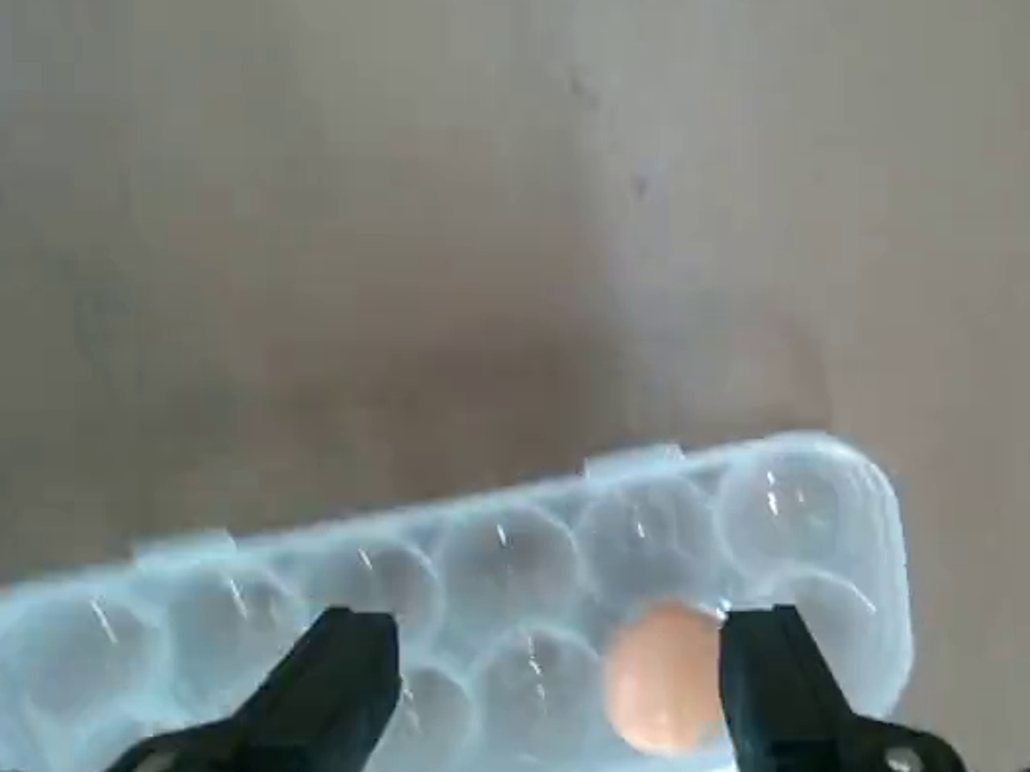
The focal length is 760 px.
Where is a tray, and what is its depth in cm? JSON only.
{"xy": [490, 555], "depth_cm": 26.1}
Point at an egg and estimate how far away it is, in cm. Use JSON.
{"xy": [664, 680], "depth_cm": 24.2}
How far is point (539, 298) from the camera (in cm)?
25.9
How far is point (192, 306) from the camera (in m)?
0.252
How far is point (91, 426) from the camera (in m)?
0.259
